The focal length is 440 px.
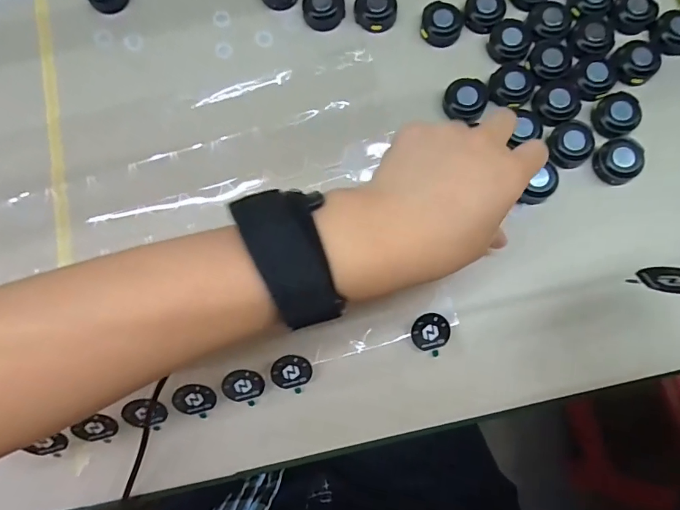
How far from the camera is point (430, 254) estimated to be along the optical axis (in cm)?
18.3

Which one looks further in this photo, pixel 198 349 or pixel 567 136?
pixel 567 136

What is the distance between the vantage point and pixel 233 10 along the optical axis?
0.33 meters

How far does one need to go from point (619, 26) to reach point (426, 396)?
0.29 m

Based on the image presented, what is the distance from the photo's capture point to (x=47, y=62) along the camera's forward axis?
0.33m

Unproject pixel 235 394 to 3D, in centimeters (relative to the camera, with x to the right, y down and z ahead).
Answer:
(-6.1, 8.3, 26.3)

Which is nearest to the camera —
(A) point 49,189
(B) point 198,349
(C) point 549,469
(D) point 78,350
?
(D) point 78,350

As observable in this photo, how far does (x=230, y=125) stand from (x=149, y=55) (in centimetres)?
8.9

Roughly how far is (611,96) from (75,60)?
38.2cm

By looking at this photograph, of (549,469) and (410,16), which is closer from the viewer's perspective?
(410,16)

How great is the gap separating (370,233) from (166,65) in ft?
0.79

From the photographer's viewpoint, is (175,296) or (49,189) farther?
(49,189)

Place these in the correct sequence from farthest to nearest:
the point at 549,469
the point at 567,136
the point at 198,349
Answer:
the point at 549,469 > the point at 567,136 > the point at 198,349

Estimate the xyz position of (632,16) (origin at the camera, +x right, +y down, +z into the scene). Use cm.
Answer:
(20.9, -17.0, 30.0)

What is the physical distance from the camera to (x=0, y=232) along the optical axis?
0.999 feet

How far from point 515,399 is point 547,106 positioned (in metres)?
0.20

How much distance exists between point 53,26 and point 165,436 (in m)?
0.31

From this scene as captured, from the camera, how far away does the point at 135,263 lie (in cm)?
16.4

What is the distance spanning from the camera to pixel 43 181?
315 mm

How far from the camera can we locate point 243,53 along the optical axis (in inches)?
12.86

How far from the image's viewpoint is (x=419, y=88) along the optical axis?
0.30 meters

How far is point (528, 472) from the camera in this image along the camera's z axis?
0.94 metres

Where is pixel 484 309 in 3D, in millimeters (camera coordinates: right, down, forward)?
(93, 35, 275)
